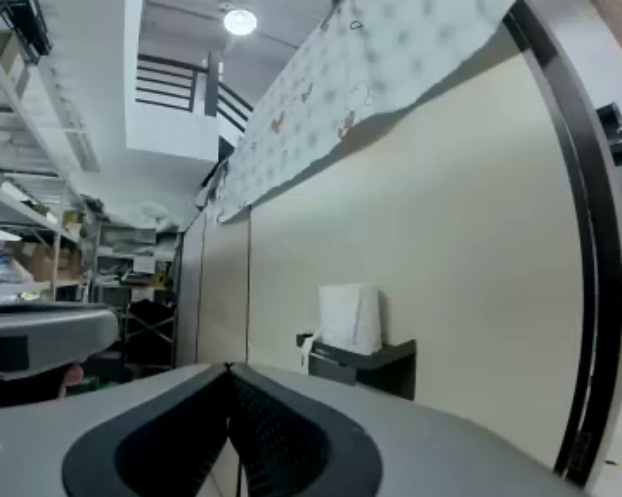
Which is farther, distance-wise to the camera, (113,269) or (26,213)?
(113,269)

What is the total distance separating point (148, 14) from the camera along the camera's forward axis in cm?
263.9

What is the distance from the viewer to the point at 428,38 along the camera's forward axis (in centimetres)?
35.2

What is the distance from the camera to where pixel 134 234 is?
10.155 ft

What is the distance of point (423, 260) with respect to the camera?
1.295 feet

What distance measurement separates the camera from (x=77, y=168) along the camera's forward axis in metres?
2.726

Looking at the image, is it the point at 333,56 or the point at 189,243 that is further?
the point at 189,243

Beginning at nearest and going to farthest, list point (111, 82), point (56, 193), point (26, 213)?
point (26, 213), point (111, 82), point (56, 193)

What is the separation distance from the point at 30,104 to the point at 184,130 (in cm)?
184.4

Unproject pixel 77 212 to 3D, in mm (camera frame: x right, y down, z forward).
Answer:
(-2525, -397, 2078)

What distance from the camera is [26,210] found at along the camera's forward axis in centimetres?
83.1

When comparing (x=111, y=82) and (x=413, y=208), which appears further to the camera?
(x=111, y=82)

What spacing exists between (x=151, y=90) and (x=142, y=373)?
11.403 ft

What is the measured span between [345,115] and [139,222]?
11.618 ft

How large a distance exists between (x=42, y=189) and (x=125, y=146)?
1.075m

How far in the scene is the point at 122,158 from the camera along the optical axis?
8.248 ft

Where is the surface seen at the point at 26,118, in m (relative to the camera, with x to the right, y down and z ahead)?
(-1.335, -0.661, 0.685)

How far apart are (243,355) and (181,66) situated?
148.64 inches

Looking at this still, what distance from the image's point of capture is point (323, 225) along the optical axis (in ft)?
1.975

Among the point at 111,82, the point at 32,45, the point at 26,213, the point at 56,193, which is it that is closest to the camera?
the point at 32,45

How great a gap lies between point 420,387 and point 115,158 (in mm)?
3561

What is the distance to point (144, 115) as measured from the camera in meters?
2.357

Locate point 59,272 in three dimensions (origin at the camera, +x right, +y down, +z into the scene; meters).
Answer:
(-2.090, 0.243, 1.534)
